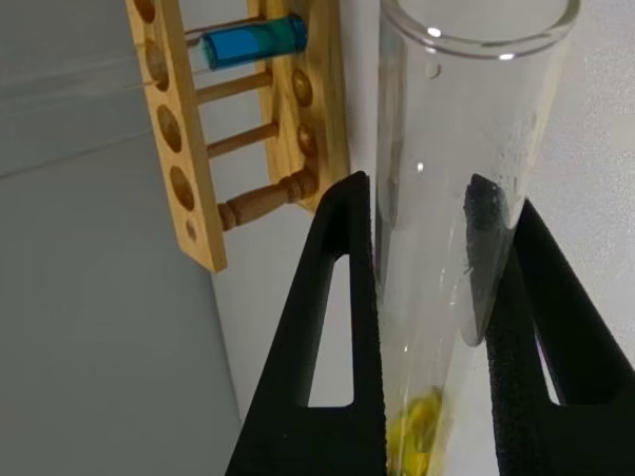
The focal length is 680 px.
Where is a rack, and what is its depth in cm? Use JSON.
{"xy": [296, 80], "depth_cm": 35.6}
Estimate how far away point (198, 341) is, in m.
0.640
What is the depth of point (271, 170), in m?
0.411
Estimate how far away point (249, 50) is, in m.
0.314
